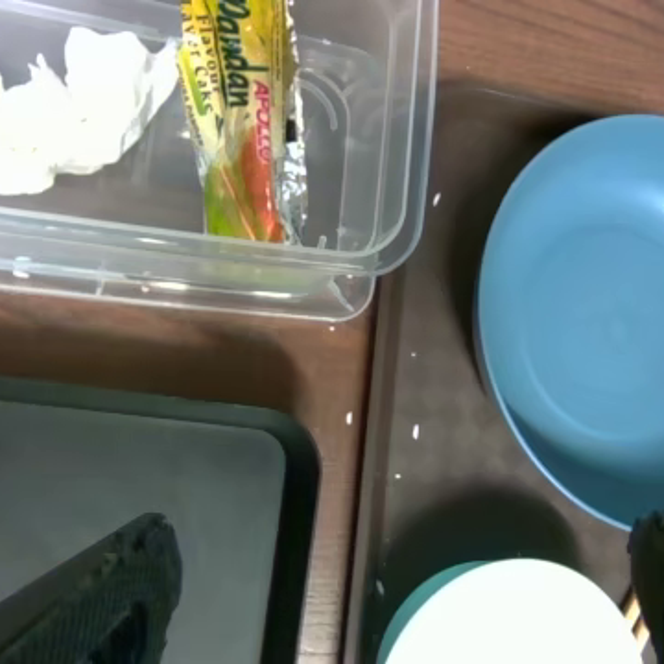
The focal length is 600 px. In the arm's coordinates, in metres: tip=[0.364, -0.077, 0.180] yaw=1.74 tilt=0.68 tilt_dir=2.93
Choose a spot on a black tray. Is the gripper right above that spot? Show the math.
Black tray: pixel (460, 504)
Where the gripper would land: (278, 471)
Offset right in the picture ≈ 0.088 m
Offset up in the picture ≈ -0.016 m
Picture right, in the arm's axes = (cos(yaw), sin(yaw)) = (cos(1.74), sin(1.74)) = (-0.168, 0.986)
Picture up, in the arm's axes = (-sin(yaw), cos(yaw)) = (-0.986, -0.168)
Move = offset right × picture right + offset up × picture up = 0.088 × (-0.168, 0.986) + (-0.016) × (-0.986, -0.168) = (0.001, 0.089) m
Target = tip + move = (0.364, -0.077) + (0.001, 0.089) = (0.365, 0.012) m
Length of the move = √(0.001² + 0.089²) = 0.089 m
Lined up (within 0.02 m)? 0.089 ≥ 0.02, so no
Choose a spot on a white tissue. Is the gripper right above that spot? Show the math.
White tissue: pixel (47, 128)
Where the gripper would land: (278, 471)
Offset right in the picture ≈ -0.098 m
Offset up in the picture ≈ 0.132 m
Picture right, in the arm's axes = (cos(yaw), sin(yaw)) = (cos(1.74), sin(1.74)) = (-0.168, 0.986)
Picture up, in the arm's axes = (-sin(yaw), cos(yaw)) = (-0.986, -0.168)
Move = offset right × picture right + offset up × picture up = -0.098 × (-0.168, 0.986) + 0.132 × (-0.986, -0.168) = (-0.114, -0.119) m
Target = tip + move = (0.364, -0.077) + (-0.114, -0.119) = (0.250, -0.196) m
Length of the move = √((-0.114)² + (-0.119)²) = 0.165 m
Lined up (within 0.02 m)? 0.165 ≥ 0.02, so no
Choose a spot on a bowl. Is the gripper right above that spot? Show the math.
Bowl: pixel (657, 316)
Where the gripper would land: (278, 471)
Offset right in the picture ≈ 0.204 m
Offset up in the picture ≈ 0.083 m
Picture right, in the arm's axes = (cos(yaw), sin(yaw)) = (cos(1.74), sin(1.74)) = (-0.168, 0.986)
Picture up, in the arm's axes = (-sin(yaw), cos(yaw)) = (-0.986, -0.168)
Move = offset right × picture right + offset up × picture up = 0.204 × (-0.168, 0.986) + 0.083 × (-0.986, -0.168) = (-0.116, 0.187) m
Target = tip + move = (0.364, -0.077) + (-0.116, 0.187) = (0.248, 0.110) m
Length of the move = √((-0.116)² + 0.187²) = 0.220 m
Lined up (within 0.02 m)? 0.220 ≥ 0.02, so no
